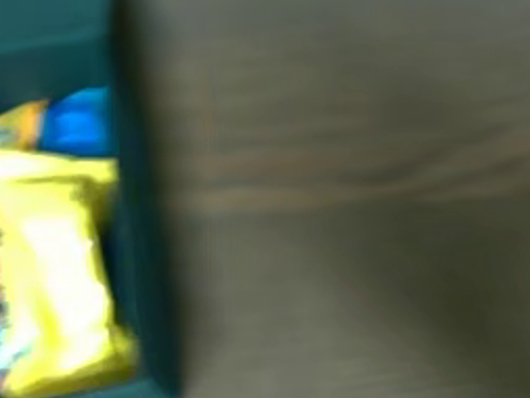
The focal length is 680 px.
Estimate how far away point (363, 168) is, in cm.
41.0
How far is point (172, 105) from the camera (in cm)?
42.2
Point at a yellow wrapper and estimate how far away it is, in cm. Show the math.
Location: (78, 357)
Edge pixels: (49, 182), (70, 392)
Span in pixels = sqrt((70 - 49)**2 + (392 - 182)**2) = 211 px
Actual span ~ 9.7 cm
Depth = focal length * actual span / span in pixels = 680 * 9.7 / 211 = 31.3 cm
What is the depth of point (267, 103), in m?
0.424
